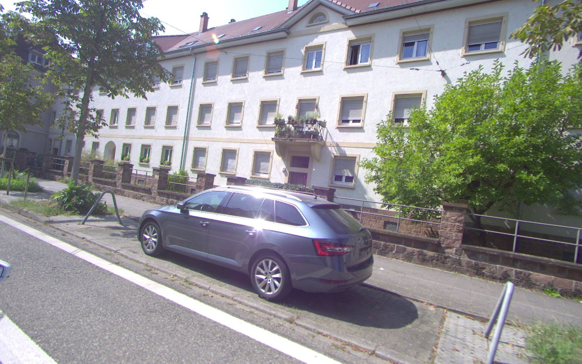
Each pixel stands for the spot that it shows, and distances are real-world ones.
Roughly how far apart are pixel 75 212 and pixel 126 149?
19.9 metres

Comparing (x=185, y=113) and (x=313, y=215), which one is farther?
(x=185, y=113)

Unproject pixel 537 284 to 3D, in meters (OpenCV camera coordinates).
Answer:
(5.22, 1.92, 6.37)

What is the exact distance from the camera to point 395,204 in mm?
10208

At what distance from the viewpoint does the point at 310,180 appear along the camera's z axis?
16.2m

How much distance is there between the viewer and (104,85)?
374 inches

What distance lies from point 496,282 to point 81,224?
10055mm

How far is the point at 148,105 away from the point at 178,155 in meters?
5.78

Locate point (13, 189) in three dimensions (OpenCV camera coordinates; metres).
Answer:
(-11.08, -0.03, 11.89)

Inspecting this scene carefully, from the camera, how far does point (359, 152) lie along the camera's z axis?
14902mm

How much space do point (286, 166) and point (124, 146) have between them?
16960 mm

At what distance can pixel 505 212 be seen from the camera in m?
11.6

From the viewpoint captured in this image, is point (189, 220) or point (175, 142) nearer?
point (189, 220)

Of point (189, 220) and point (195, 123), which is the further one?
point (195, 123)

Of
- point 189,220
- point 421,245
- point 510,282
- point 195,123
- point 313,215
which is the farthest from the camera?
point 195,123

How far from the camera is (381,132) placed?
470 inches

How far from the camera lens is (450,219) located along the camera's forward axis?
7.34m

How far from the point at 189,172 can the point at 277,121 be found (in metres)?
8.53

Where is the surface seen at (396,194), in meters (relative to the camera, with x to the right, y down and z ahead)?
(3.43, 0.15, 9.89)

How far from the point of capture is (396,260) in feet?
25.3

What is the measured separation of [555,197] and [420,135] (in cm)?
438

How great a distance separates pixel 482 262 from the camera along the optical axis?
22.6 ft

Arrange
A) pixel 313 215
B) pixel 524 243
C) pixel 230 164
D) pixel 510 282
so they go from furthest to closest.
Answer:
pixel 230 164 → pixel 524 243 → pixel 510 282 → pixel 313 215
